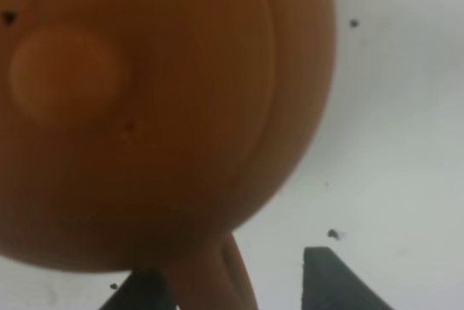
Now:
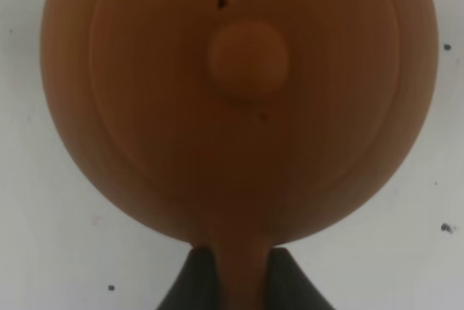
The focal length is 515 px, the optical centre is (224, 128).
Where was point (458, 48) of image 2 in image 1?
[355, 35]
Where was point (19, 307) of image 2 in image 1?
out of view
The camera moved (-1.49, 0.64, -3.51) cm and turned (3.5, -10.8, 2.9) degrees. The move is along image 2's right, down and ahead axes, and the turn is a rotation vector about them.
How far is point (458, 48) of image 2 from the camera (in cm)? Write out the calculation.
Match in image 1: (355, 35)
Lens distortion: small
With the camera's turn undone = (355, 35) rotated by (-3.5, 10.8, -2.9) degrees = (458, 53)
Parallax in y = 53 - 48 = 5 px, too small to triangulate
Depth by eye: about 18.1 cm
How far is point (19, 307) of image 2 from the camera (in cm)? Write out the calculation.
Match in image 1: out of view, so can't triangulate
Depth by eye: about 22.3 cm
